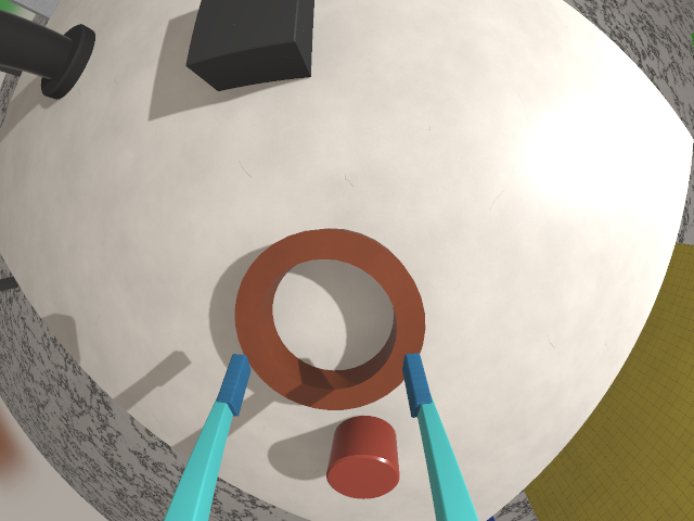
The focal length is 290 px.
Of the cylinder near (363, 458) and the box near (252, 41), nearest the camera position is the box.
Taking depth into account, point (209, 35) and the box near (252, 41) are 3.1 cm apart.
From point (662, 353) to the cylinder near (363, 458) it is 51.4 cm.
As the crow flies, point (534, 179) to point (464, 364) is 12.9 cm.
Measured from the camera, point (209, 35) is 11.9 cm away.
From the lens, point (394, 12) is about 14.9 cm away.
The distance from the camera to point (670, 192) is 14.1 cm.
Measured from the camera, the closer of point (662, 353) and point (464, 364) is point (464, 364).
